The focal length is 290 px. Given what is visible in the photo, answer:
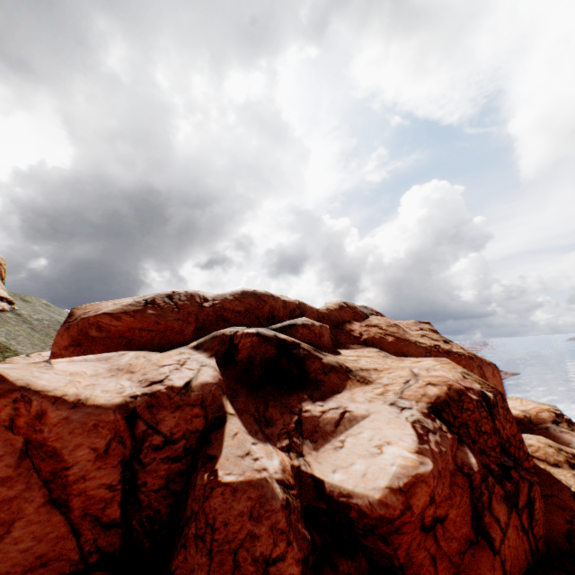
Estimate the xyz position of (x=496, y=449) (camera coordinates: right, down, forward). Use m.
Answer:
(10.77, 8.36, 14.83)

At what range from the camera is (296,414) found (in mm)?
16156

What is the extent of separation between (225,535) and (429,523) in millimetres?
7869

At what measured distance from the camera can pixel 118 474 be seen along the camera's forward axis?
40.4ft

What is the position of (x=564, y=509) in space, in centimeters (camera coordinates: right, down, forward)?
(1591, 1276, 1650)

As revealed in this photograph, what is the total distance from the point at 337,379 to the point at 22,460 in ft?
53.0

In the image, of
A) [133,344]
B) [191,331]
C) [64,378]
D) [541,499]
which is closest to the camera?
[64,378]

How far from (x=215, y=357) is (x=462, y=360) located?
25.7 m

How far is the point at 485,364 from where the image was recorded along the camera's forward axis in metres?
36.2

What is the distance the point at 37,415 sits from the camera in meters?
11.7

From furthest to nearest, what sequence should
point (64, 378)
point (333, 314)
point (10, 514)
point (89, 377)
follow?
point (333, 314), point (89, 377), point (64, 378), point (10, 514)

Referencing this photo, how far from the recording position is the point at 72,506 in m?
11.5

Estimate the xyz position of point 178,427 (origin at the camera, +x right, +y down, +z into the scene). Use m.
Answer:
(-5.29, 6.77, 13.93)

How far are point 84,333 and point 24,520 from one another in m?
13.8

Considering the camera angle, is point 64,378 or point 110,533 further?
point 64,378

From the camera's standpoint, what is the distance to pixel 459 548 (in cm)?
1184

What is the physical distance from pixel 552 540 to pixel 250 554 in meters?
16.9

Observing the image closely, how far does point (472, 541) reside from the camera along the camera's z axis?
39.5 feet

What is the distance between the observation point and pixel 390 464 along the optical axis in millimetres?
11961

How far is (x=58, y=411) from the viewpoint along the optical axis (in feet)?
38.8

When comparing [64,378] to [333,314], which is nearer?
[64,378]

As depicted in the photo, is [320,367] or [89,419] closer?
[89,419]

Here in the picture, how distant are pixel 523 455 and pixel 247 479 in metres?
17.4
